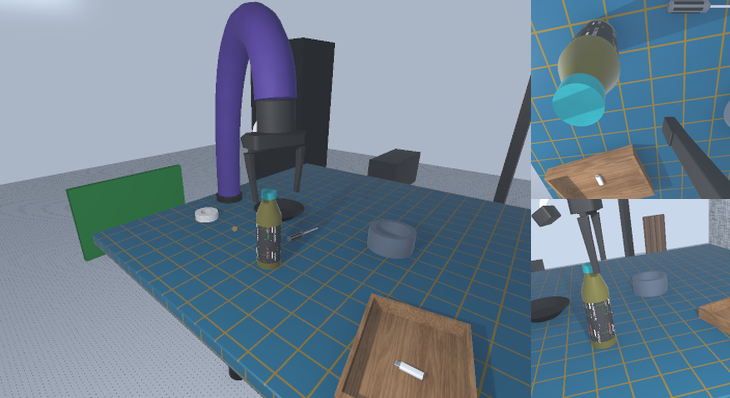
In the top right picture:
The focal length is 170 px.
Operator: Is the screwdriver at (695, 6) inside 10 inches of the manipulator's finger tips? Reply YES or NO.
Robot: YES.
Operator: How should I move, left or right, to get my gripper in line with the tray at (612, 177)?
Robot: Hmm, right.
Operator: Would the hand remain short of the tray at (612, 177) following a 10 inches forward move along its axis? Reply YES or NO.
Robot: NO.
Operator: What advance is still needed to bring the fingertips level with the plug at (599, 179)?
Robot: Around 6.5 inches forward.
